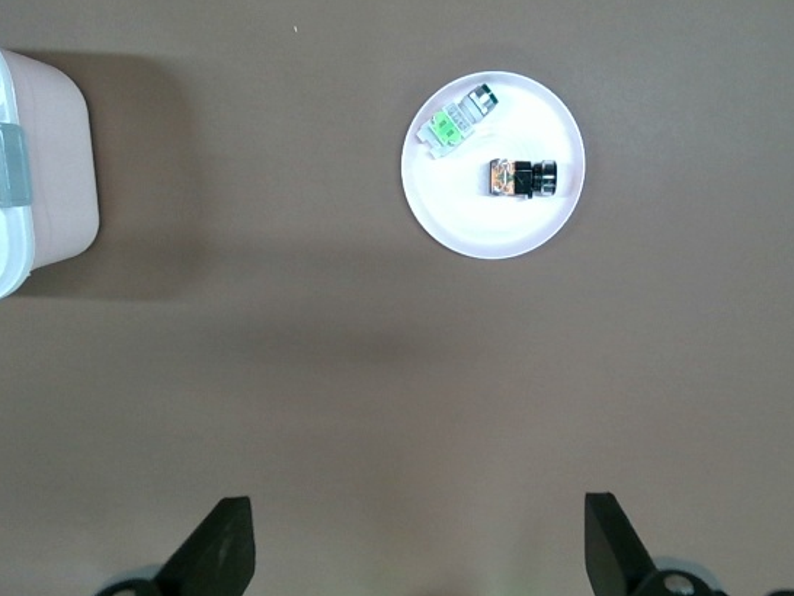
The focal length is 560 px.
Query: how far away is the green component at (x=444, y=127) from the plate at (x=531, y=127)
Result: roughly 3.6 in
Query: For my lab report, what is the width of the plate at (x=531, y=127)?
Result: roughly 7.2 in
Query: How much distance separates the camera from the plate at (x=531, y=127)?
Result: roughly 22.4 in
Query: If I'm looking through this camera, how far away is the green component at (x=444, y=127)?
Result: roughly 21.5 in
